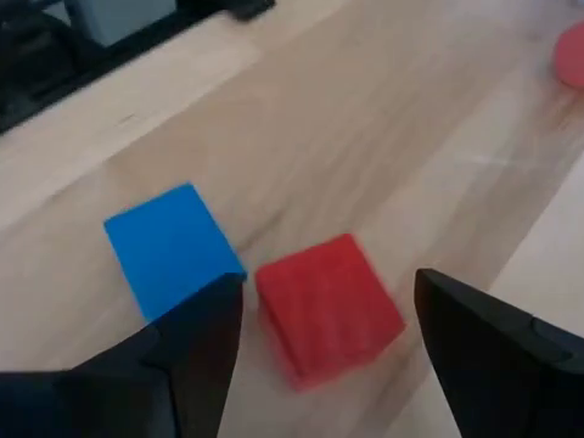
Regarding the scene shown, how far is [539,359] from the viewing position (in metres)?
0.060

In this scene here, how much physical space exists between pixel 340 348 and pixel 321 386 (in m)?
0.030

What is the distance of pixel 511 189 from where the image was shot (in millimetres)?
158

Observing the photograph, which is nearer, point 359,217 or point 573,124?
point 359,217

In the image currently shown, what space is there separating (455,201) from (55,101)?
0.175 meters

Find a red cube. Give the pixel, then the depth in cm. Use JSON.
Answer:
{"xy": [330, 303], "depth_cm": 9.8}

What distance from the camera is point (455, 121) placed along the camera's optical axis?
0.176 m

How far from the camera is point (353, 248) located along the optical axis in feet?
0.350

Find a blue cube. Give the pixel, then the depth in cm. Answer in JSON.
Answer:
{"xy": [175, 248], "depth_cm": 11.4}

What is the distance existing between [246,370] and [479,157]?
126 millimetres

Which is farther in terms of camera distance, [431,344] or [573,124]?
[573,124]

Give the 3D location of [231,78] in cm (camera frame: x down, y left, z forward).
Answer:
(-6.6, 2.8, 18.4)

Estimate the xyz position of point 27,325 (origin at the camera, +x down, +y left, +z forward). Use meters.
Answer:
(0.033, 0.083, 0.121)

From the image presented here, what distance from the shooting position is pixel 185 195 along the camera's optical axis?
0.123m

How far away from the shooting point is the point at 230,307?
8.9 cm

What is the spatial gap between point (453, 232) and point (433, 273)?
0.161 feet

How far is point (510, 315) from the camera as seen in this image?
7.8 centimetres

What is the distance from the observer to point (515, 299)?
0.438ft

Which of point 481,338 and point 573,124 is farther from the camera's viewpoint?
point 573,124
